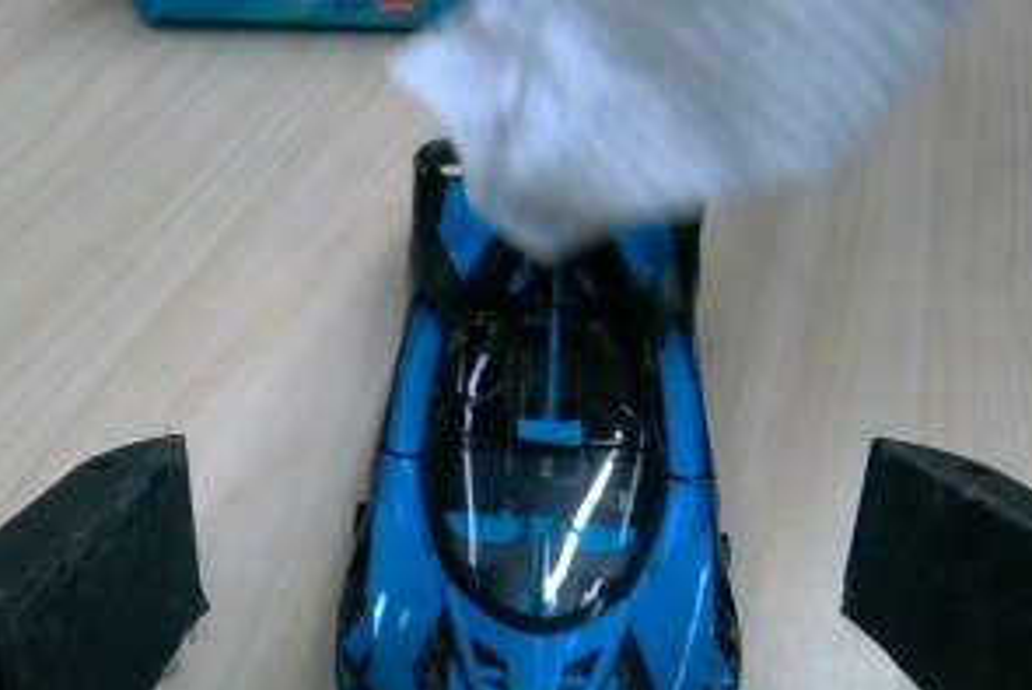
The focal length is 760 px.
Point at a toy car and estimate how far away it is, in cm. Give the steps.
Position in the image: (540, 621)
Endpoints: (373, 476), (721, 537)
Span in the image = sqrt((721 - 373)**2 + (537 - 476)**2) = 353 px
Actual span ~ 6.4 cm
Depth = focal length * actual span / span in the image = 760 * 6.4 / 353 = 13.8 cm
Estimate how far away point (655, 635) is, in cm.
12.7
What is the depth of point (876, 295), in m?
0.200
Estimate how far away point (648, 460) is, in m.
0.143
